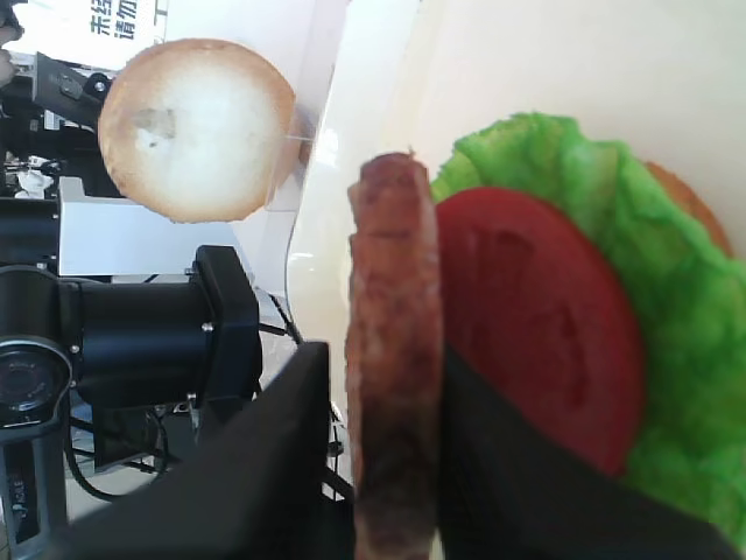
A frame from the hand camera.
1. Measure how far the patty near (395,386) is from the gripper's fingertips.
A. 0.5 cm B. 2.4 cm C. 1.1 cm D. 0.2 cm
B. 2.4 cm
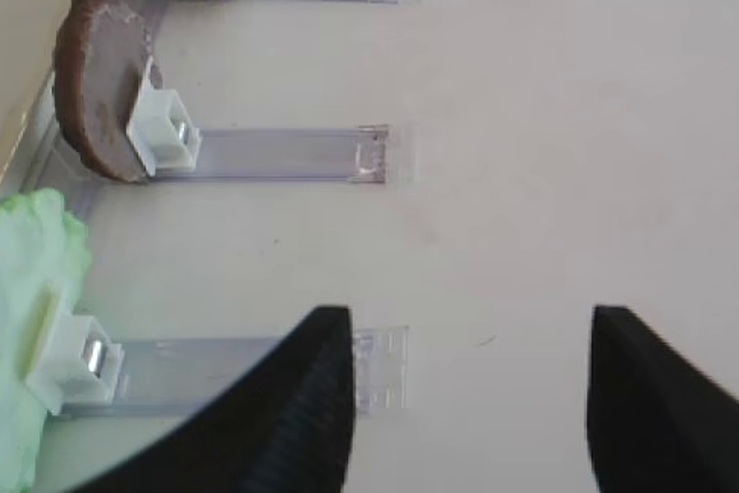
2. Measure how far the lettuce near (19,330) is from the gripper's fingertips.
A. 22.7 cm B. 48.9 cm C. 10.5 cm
A. 22.7 cm
